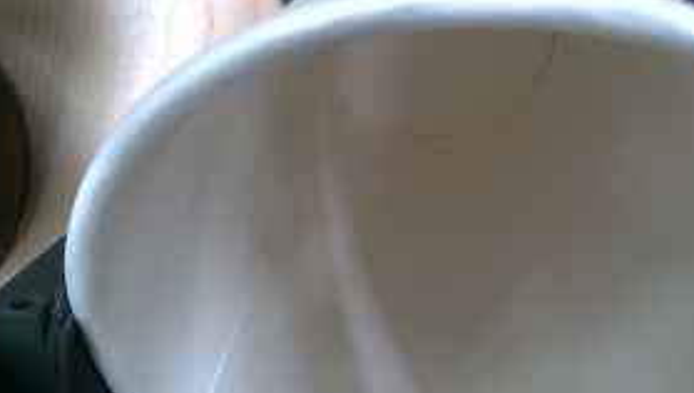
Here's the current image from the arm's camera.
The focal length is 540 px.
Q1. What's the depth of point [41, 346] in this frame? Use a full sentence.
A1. The estimated depth of point [41, 346] from the camera is 59 millimetres.

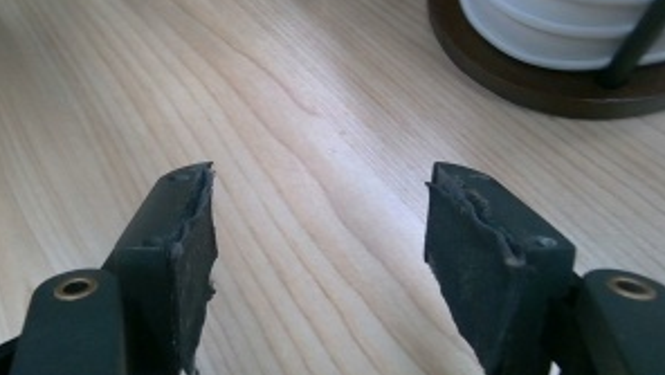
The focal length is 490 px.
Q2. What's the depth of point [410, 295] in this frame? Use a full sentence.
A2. The estimated depth of point [410, 295] from the camera is 154 millimetres.

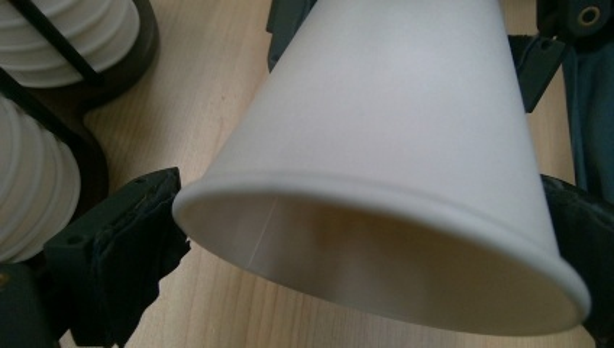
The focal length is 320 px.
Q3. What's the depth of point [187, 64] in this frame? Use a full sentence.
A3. The estimated depth of point [187, 64] from the camera is 202 millimetres.

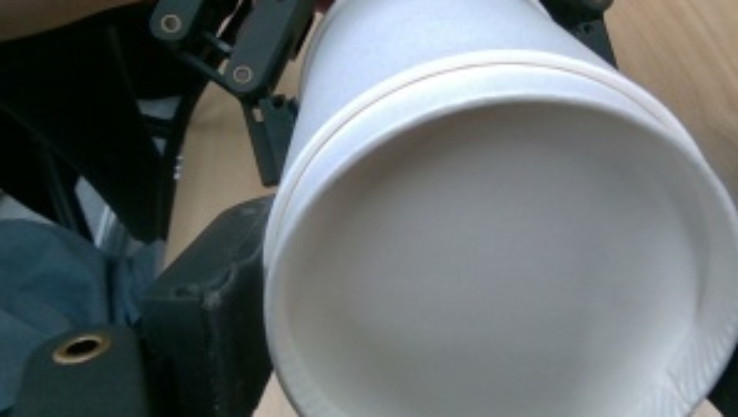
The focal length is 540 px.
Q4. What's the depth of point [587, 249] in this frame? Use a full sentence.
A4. The estimated depth of point [587, 249] from the camera is 65 millimetres.

